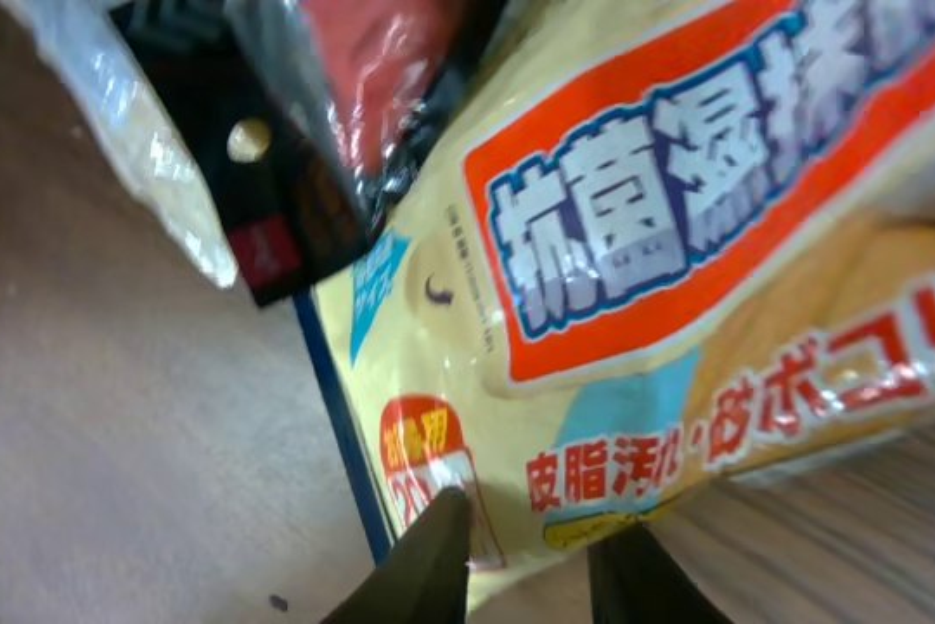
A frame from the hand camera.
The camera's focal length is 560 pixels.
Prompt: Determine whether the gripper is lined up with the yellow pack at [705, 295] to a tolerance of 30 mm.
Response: no

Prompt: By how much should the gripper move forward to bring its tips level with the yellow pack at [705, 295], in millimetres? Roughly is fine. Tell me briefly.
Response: About 6 mm, forward only.

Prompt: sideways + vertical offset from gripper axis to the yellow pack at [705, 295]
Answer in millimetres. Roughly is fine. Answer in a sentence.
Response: Move the gripper 27 mm to the right and 38 mm up.

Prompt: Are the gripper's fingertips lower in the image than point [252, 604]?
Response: No.

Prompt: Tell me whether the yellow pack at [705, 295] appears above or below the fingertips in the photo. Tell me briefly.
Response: The yellow pack at [705, 295] appears above the fingertips in the photo.

